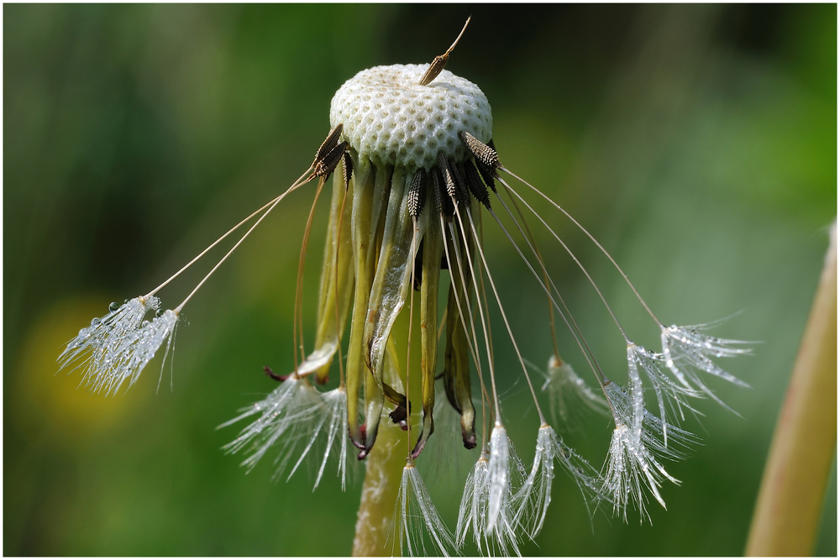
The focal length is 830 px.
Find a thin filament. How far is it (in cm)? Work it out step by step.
Pixel: (502, 311)
Opposite edges: (457, 208), (543, 423)
Size in pixels = √((543 − 457)² + (423 − 208)²) = 232 px
True size ≈ 1.2 cm
Distance from the camera = focal length × true size ÷ size in pixels = 830 × 1.2 ÷ 232 = 4.3 cm
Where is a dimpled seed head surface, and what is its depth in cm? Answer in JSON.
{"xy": [410, 115], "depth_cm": 4.3}
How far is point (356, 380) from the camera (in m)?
0.04
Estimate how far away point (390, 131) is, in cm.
4.3
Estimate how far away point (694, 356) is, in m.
0.05
